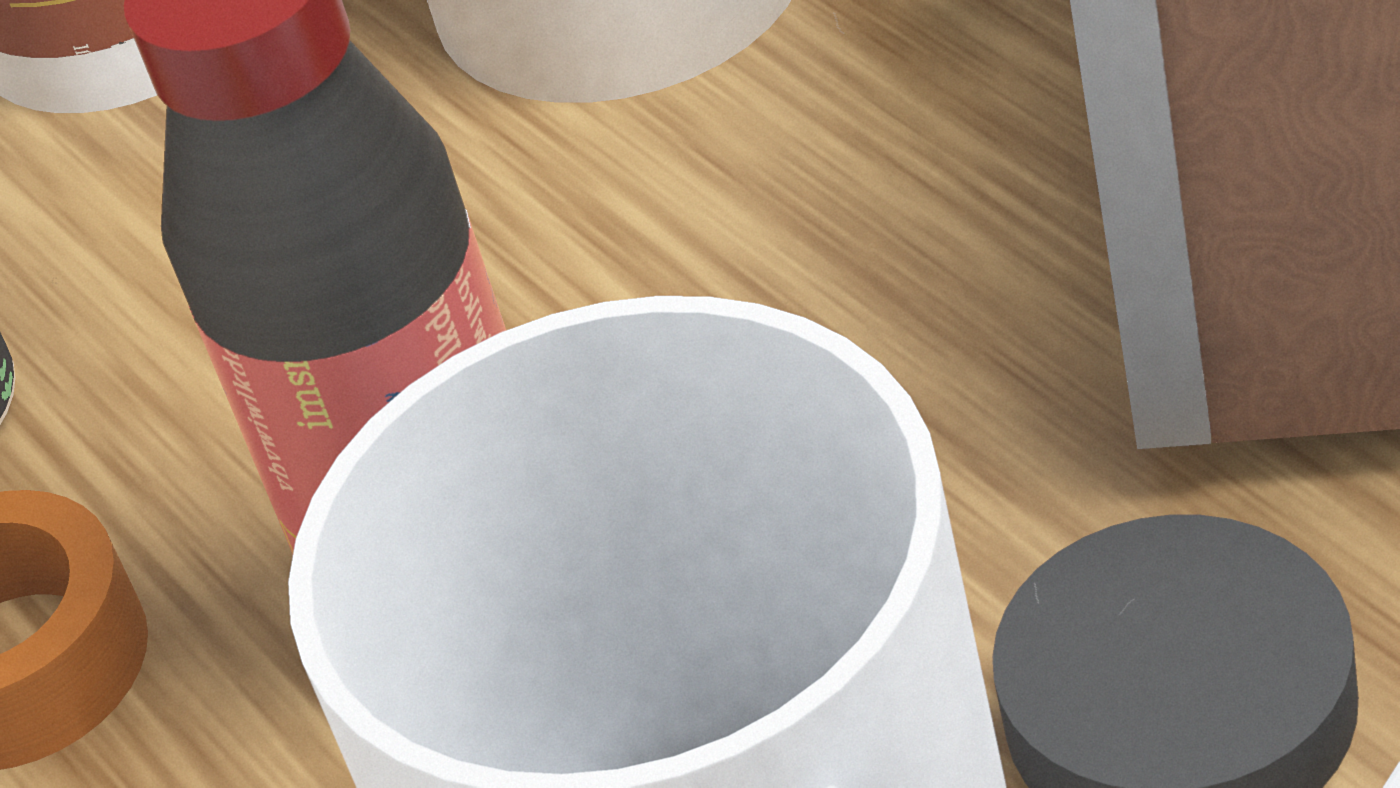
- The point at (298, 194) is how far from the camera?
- Around 48.1cm.
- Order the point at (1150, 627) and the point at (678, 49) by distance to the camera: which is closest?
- The point at (1150, 627).
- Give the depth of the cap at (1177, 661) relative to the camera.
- Around 50.9cm.
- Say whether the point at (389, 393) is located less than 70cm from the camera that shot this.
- Yep.
